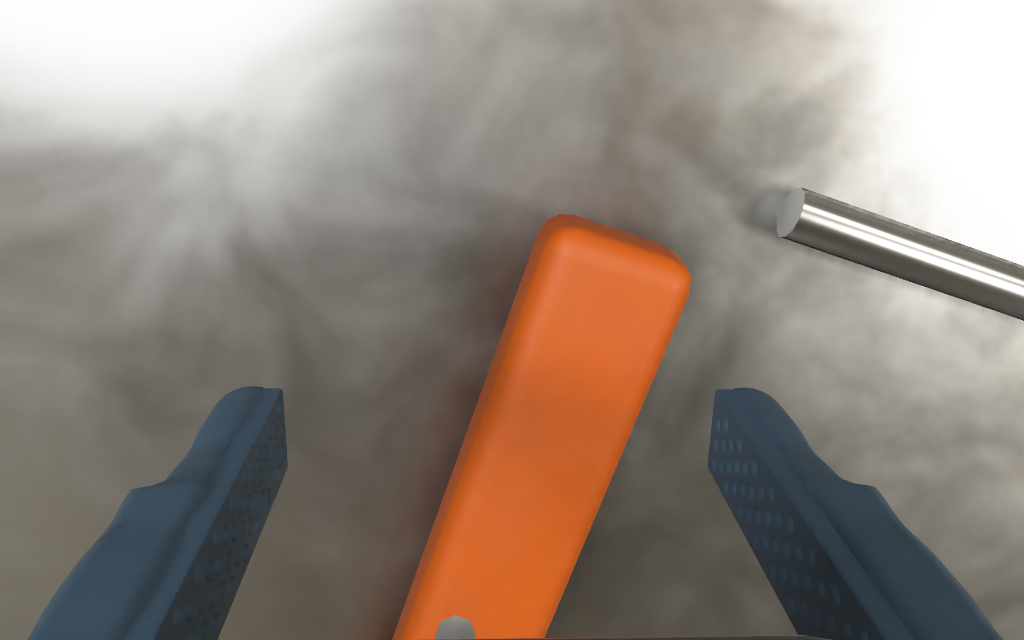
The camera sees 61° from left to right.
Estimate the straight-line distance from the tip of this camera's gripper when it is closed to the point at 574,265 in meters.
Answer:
0.08

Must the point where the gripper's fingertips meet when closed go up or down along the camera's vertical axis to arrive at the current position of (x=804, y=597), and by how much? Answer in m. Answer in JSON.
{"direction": "down", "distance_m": 0.018}

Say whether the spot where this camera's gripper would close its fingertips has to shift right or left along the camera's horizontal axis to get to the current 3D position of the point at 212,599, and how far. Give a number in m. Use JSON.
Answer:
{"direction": "left", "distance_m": 0.038}

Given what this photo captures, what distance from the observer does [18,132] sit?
25.6 cm

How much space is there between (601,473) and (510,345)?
1.85 inches

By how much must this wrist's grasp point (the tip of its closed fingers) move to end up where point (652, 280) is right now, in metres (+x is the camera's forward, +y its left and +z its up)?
(0.070, -0.040, 0.031)

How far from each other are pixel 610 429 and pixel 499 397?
1.30 inches

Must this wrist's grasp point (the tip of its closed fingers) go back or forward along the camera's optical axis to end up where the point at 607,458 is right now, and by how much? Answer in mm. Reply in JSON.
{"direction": "forward", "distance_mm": 87}

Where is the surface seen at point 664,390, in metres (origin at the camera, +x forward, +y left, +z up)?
(0.291, -0.051, -0.023)

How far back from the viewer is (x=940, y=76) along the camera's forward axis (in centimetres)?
26.3

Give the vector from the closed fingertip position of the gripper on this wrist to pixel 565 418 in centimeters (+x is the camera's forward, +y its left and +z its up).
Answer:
(8.2, -1.7, -0.7)

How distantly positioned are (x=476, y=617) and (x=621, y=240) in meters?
0.12

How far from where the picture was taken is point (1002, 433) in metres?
0.30

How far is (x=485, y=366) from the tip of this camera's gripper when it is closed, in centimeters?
11.9

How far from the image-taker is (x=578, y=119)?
0.26m

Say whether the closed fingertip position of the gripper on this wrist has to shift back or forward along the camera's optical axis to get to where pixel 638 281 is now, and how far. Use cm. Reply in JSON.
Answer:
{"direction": "forward", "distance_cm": 7.0}

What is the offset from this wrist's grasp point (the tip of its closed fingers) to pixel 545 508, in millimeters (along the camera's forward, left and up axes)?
(91, -12, -35)

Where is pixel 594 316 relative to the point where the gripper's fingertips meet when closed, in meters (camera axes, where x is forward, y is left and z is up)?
(0.072, -0.025, 0.022)

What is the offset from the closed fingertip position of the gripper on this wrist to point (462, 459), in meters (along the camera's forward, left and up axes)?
(0.096, 0.013, -0.021)

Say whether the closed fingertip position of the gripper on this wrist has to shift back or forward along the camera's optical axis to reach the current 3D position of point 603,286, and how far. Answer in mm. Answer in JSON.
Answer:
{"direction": "forward", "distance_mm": 70}
